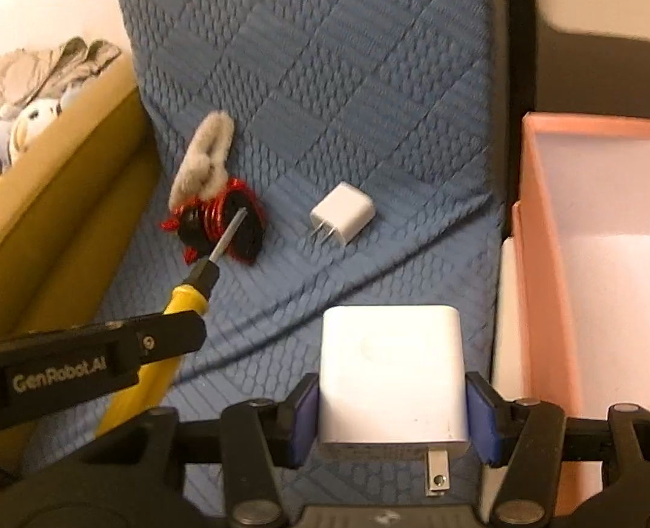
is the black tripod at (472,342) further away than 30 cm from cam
no black tripod in this image
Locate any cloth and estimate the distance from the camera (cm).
(322,52), 35.8 cm
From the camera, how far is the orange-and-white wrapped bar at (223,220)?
no orange-and-white wrapped bar in view
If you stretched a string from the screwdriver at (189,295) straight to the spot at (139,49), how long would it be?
34.0 cm
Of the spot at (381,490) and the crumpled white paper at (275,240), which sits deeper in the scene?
no crumpled white paper in this image
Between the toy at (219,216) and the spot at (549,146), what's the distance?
28.1 cm
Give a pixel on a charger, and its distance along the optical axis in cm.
(392,379), 12.7 cm
